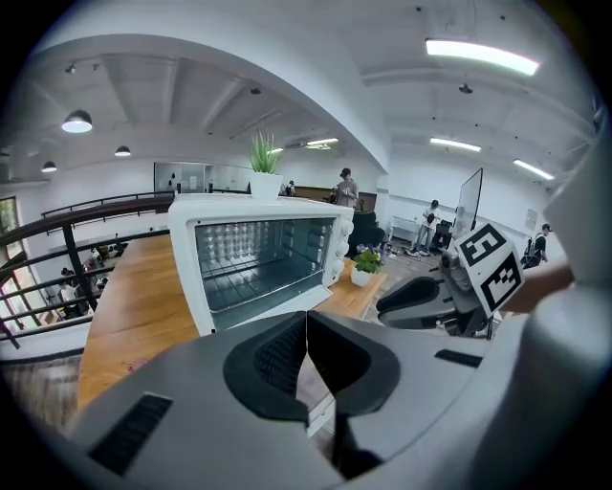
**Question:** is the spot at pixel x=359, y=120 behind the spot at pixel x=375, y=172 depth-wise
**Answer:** nope

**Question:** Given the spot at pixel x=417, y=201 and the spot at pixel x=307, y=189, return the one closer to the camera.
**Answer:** Closer: the spot at pixel x=417, y=201

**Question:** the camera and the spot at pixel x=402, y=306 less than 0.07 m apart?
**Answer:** nope

